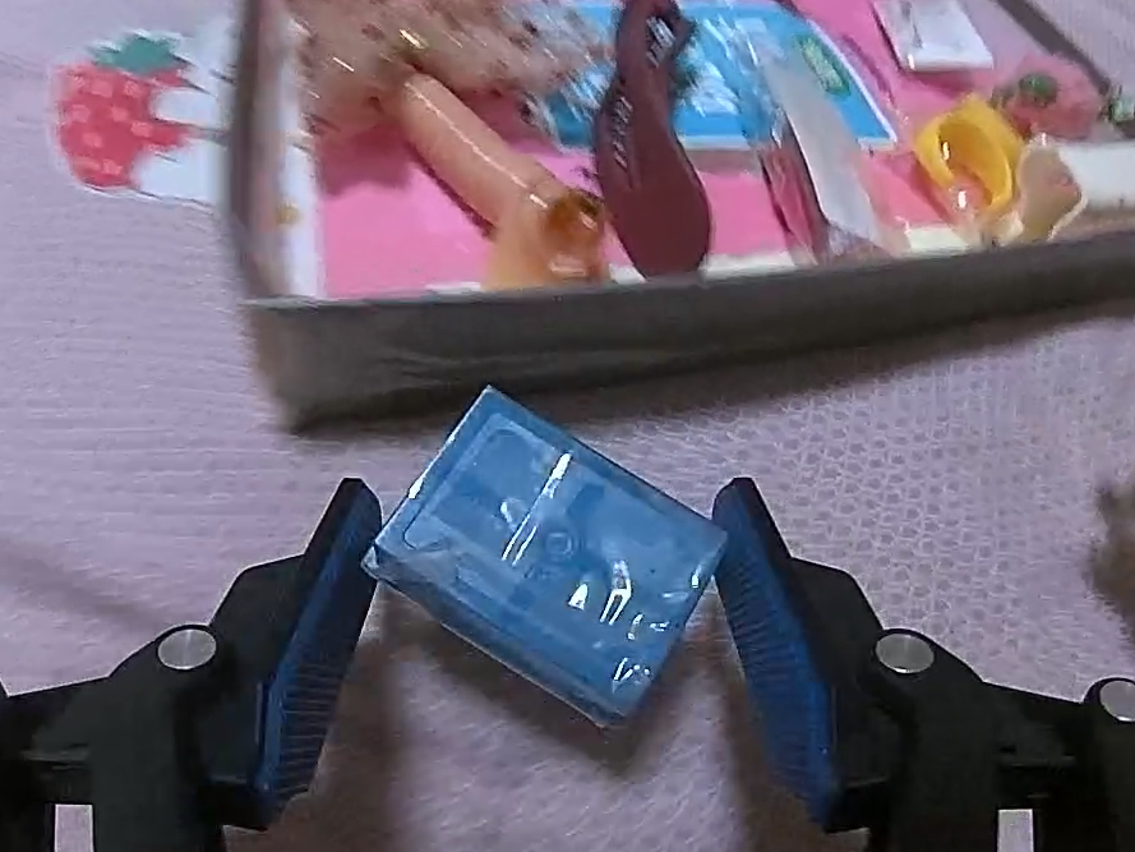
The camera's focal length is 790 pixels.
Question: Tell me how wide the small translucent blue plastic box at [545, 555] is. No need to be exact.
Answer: Around 4 centimetres

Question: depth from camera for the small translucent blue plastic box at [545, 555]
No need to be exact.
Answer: Around 10 centimetres

